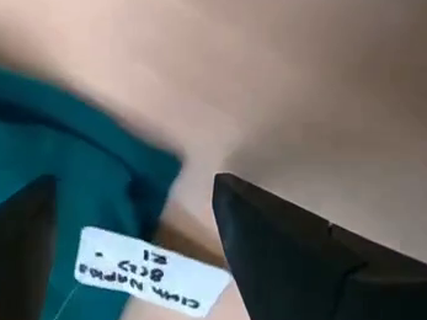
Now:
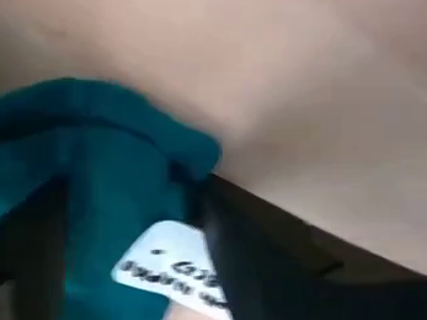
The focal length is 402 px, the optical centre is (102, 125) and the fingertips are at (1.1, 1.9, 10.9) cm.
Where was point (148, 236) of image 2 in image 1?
[84, 242]
